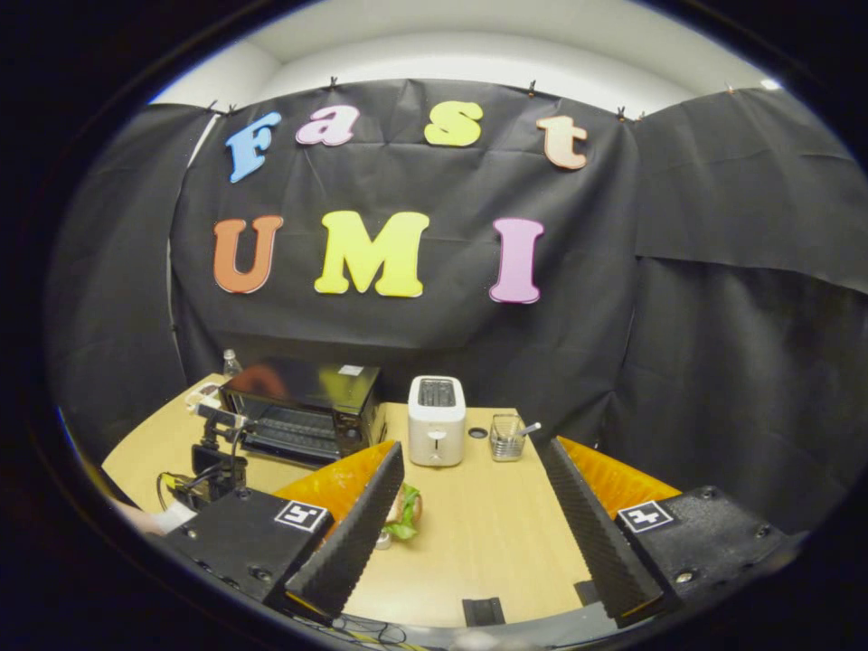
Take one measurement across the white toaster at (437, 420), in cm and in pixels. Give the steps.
True span ≈ 10.9 cm
Edge pixels: (409, 420), (464, 420)
Apparent span = 464 - 409 = 55 px
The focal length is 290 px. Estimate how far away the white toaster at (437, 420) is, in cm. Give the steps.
Depth = focal length * true span / apparent span = 290 * 10.9 / 55 = 57.5 cm
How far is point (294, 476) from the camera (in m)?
0.449
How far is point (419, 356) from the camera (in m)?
0.880
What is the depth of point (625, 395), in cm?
86.7
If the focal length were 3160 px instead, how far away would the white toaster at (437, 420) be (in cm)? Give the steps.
Depth = focal length * true span / apparent span = 3160 * 10.9 / 55 = 626.3 cm
